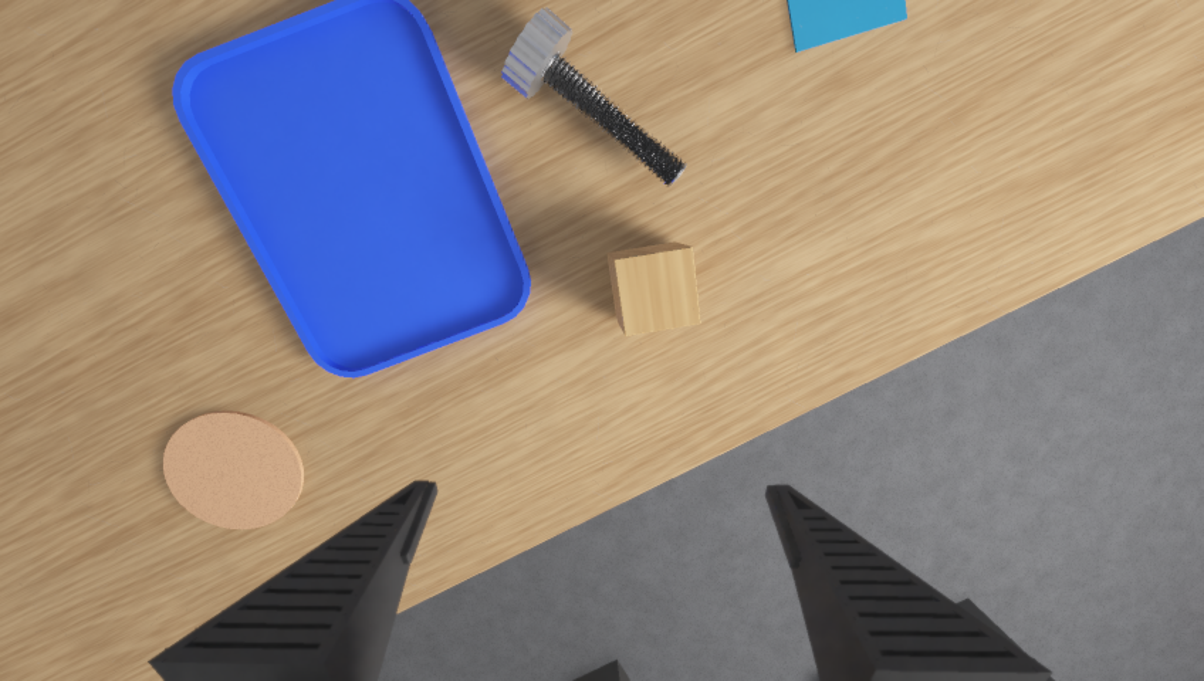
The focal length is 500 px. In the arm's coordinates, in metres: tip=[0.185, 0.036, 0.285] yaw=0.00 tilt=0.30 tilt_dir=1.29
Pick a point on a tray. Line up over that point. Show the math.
Tray: pixel (355, 182)
Going straight down, the gripper lands at: (575, 316)
Error right in the image ≈ -0.147 m
Error up in the image ≈ 0.094 m
Image right, in the arm's axes = (cos(yaw), sin(yaw)) = (cos(0.00), sin(0.00)) = (1.000, 0.000)
Image up, in the arm's axes = (-sin(yaw), cos(yaw)) = (0.000, 1.000)
Move = error right × image right + error up × image up = -0.147 × (1.000, 0.000) + 0.094 × (0.000, 1.000) = (-0.147, 0.094) m
New position = tip + move = (0.185, 0.036) + (-0.147, 0.094) = (0.038, 0.130) m
Distance to move = √((-0.147)² + 0.094²) = 0.174 m
Lined up to begin with (within 0.02 m)? 0.174 ≥ 0.02, so no
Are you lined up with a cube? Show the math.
Cube: pixel (653, 288)
Going straight down, the gripper lands at: (575, 316)
Error right in the image ≈ 0.048 m
Error up in the image ≈ 0.028 m
Image right, in the arm's axes = (cos(yaw), sin(yaw)) = (cos(0.00), sin(0.00)) = (1.000, 0.000)
Image up, in the arm's axes = (-sin(yaw), cos(yaw)) = (0.000, 1.000)
Move = error right × image right + error up × image up = 0.048 × (1.000, 0.000) + 0.028 × (0.000, 1.000) = (0.048, 0.028) m
New position = tip + move = (0.185, 0.036) + (0.048, 0.028) = (0.233, 0.064) m
Distance to move = √(0.048² + 0.028²) = 0.056 m
Lined up (within 0.02 m)? 0.056 ≥ 0.02, so no
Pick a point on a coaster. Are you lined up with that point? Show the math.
Coaster: pixel (233, 470)
Going straight down, the gripper lands at: (575, 316)
Error right in the image ≈ -0.259 m
Error up in the image ≈ -0.115 m
Image right, in the arm's axes = (cos(yaw), sin(yaw)) = (cos(0.00), sin(0.00)) = (1.000, 0.000)
Image up, in the arm's axes = (-sin(yaw), cos(yaw)) = (0.000, 1.000)
Move = error right × image right + error up × image up = -0.259 × (1.000, 0.000) + (-0.115) × (0.000, 1.000) = (-0.259, -0.115) m
New position = tip + move = (0.185, 0.036) + (-0.259, -0.115) = (-0.074, -0.079) m
Distance to move = √((-0.259)² + (-0.115)²) = 0.283 m
Lined up (within 0.02 m)? 0.283 ≥ 0.02, so no
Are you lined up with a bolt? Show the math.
Bolt: pixel (547, 65)
Going straight down, the gripper lands at: (575, 316)
Error right in the image ≈ -0.017 m
Error up in the image ≈ 0.160 m
Image right, in the arm's axes = (cos(yaw), sin(yaw)) = (cos(0.00), sin(0.00)) = (1.000, 0.000)
Image up, in the arm's axes = (-sin(yaw), cos(yaw)) = (0.000, 1.000)
Move = error right × image right + error up × image up = -0.017 × (1.000, 0.000) + 0.160 × (0.000, 1.000) = (-0.017, 0.160) m
New position = tip + move = (0.185, 0.036) + (-0.017, 0.160) = (0.168, 0.196) m
Distance to move = √((-0.017)² + 0.160²) = 0.161 m
Lined up (within 0.02 m)? 0.161 ≥ 0.02, so no
